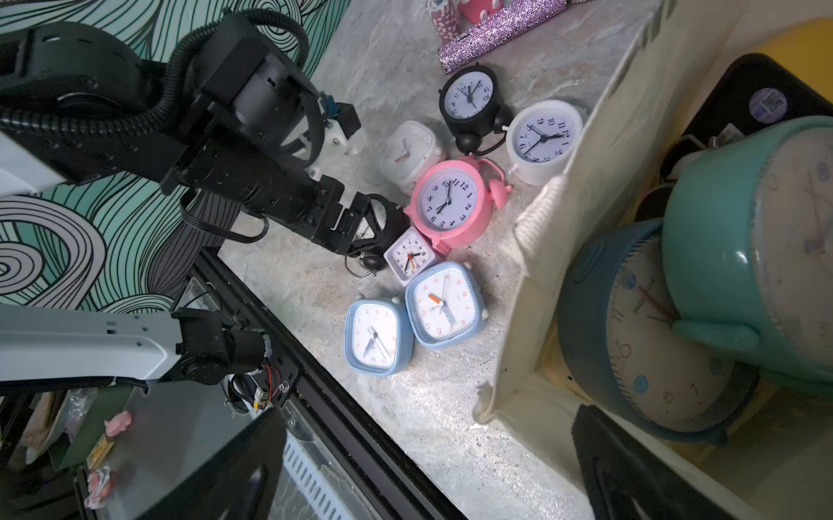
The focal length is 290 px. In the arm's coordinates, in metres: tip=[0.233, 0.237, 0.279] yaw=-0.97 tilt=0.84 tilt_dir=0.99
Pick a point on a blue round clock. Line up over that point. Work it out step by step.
Blue round clock: at (640, 323)
Spot straight below the gripper: (520, 374)
Gap right in the picture: about 0.089 m
Gap up in the picture: about 0.038 m
Picture right, in the arm's axes = (cos(yaw), sin(yaw)) = (cos(-0.97), sin(-0.97)) = (0.565, -0.825)
Picture up, in the arm's axes = (-sin(yaw), cos(yaw)) = (0.825, 0.565)
Move = gap right * picture right + gap up * picture up = 0.089 * (0.565, -0.825) + 0.038 * (0.825, 0.565) = (0.082, -0.052) m
Target = tip + move = (0.233, 0.237) + (0.082, -0.052) = (0.315, 0.185) m
Distance to move = sqrt(0.082^2 + (-0.052)^2) = 0.097 m
Already lined up (within 0.02 m)? 0.097 >= 0.02, so no
